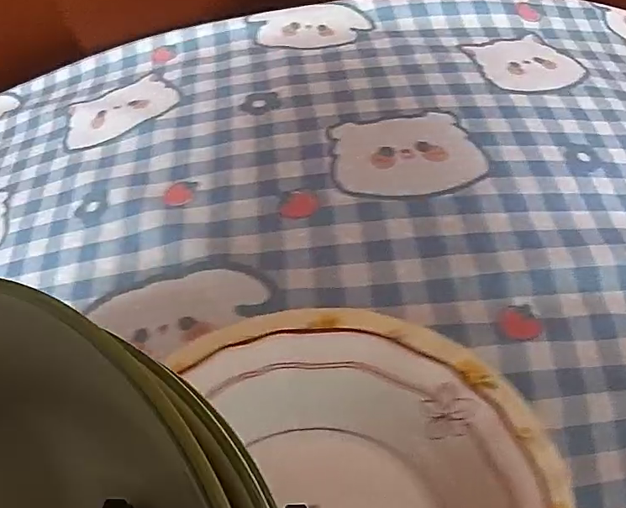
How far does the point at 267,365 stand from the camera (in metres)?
0.191

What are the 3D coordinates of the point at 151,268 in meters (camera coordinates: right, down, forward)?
(-0.092, 0.007, 0.289)

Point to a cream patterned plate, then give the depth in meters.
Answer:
(416, 485), 0.178 meters

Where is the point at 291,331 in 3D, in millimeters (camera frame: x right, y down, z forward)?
(-8, 29, 196)

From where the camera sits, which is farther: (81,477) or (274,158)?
(274,158)

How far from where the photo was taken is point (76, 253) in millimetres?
305

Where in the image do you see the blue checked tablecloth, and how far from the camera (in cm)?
[416,250], 27.8 cm

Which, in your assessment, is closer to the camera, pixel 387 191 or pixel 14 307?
pixel 14 307

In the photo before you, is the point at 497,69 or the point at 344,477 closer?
the point at 344,477

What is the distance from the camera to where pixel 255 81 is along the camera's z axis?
1.277 ft

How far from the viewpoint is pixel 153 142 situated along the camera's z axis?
359 millimetres

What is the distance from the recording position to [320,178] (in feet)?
1.039

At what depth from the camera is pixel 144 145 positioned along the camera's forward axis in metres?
0.359

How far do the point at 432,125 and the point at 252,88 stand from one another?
0.136m

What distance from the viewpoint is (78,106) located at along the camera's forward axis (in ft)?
1.335

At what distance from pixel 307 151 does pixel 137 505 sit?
0.883 ft

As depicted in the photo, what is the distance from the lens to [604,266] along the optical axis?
26.3cm

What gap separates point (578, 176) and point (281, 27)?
0.270 metres

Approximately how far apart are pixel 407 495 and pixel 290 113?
0.873 ft
